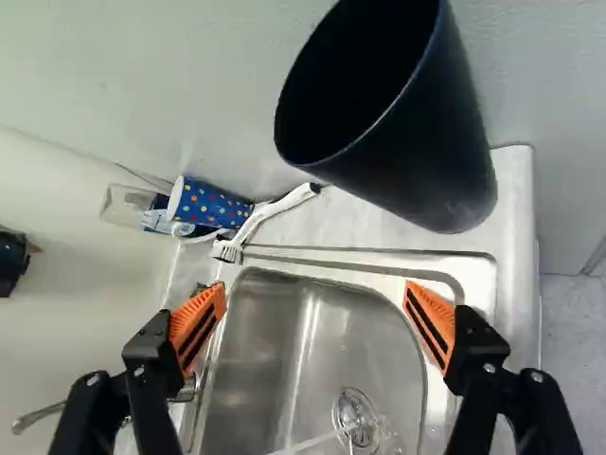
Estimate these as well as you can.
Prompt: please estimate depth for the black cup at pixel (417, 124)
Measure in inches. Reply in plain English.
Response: The camera sees the black cup at pixel (417, 124) at a depth of 3.1 inches.

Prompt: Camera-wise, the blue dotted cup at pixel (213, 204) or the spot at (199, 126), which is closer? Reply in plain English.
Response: Of the spot at (199, 126) and the blue dotted cup at pixel (213, 204), the one nearer the lens is the spot at (199, 126).

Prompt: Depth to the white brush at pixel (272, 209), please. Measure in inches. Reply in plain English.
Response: Along the camera's viewing axis, the white brush at pixel (272, 209) is 15.5 inches out.

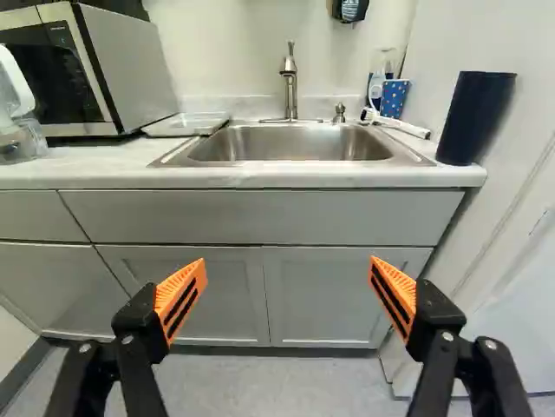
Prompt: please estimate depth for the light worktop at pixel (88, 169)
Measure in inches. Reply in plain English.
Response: The camera sees the light worktop at pixel (88, 169) at a depth of 17.9 inches.

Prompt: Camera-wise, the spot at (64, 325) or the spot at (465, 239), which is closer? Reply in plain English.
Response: Of the spot at (465, 239) and the spot at (64, 325), the one nearer the lens is the spot at (465, 239).

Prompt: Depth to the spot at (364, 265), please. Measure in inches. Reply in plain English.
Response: Along the camera's viewing axis, the spot at (364, 265) is 23.2 inches out.

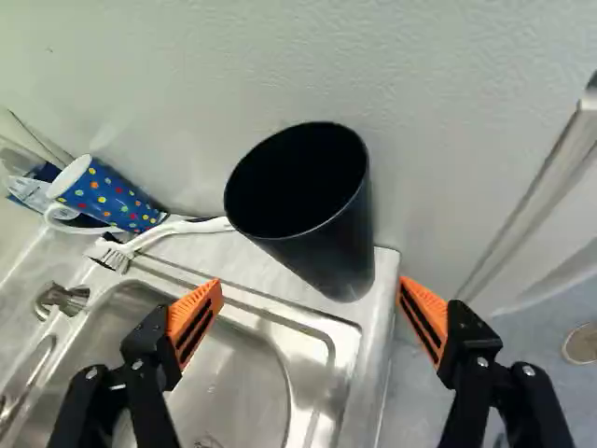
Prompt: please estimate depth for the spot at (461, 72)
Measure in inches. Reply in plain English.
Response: The camera sees the spot at (461, 72) at a depth of 3.9 inches.

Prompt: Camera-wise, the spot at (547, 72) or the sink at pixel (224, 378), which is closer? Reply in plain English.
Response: Of the sink at pixel (224, 378) and the spot at (547, 72), the one nearer the lens is the spot at (547, 72).

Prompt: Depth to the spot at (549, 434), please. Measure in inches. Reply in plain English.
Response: Along the camera's viewing axis, the spot at (549, 434) is 2.9 inches out.

